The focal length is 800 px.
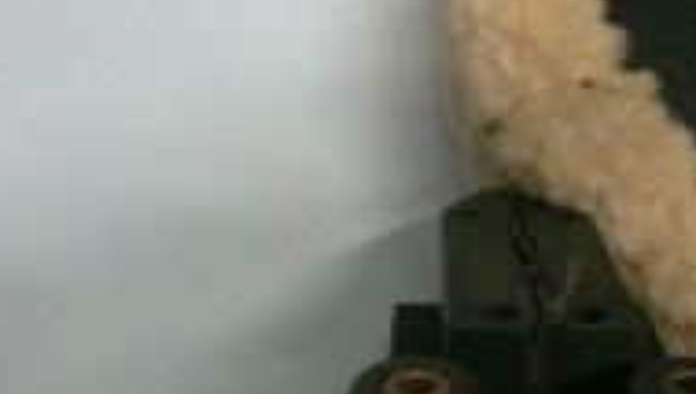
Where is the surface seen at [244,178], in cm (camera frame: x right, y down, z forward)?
(-1.6, -0.3, 12.8)

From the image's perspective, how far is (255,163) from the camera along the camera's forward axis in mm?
129

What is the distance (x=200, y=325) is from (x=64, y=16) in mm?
62

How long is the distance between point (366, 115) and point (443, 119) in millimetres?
13

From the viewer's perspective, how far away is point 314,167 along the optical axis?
129mm

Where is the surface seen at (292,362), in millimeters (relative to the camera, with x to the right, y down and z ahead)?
(-8, 24, 114)

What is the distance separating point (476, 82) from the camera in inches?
4.22

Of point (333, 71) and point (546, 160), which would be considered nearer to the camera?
point (546, 160)

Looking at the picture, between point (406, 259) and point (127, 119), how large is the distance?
51mm

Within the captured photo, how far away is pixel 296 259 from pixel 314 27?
0.045 m

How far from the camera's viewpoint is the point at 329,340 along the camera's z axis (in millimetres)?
116

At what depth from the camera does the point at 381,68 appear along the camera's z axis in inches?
5.48

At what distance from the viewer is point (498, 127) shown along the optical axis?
0.104 m

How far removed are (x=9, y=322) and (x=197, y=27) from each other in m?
0.058

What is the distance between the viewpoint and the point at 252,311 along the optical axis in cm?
11.8

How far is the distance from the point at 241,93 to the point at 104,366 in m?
0.049

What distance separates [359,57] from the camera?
0.460 ft

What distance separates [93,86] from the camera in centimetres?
13.6

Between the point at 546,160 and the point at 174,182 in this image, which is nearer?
the point at 546,160

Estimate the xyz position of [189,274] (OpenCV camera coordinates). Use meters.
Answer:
(-0.023, 0.012, 0.120)
